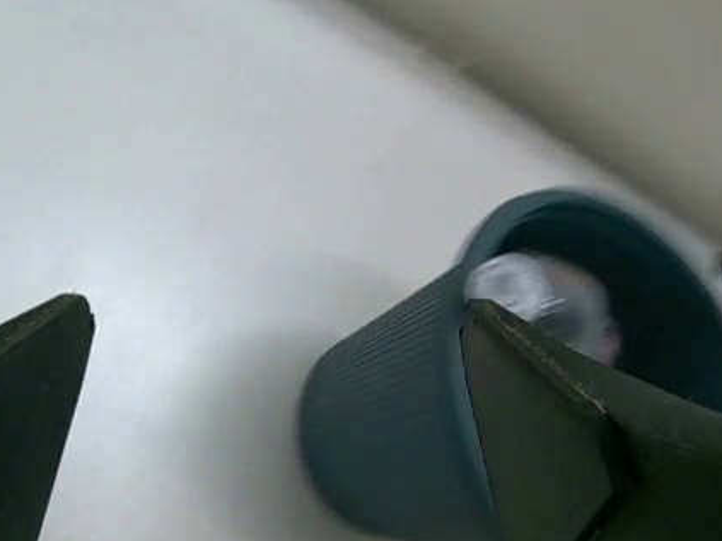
1. What's the camera's distance to the spot at 277,302? (Unit: millimeters) Just the number.
555
2. what is distance of the spot at 120,251 to the camera
(Unit: millimeters) Just the number.
500
3. Find the distance between the spot at 361,120 and the camera. (Unit: millimeters) Just the number.
661
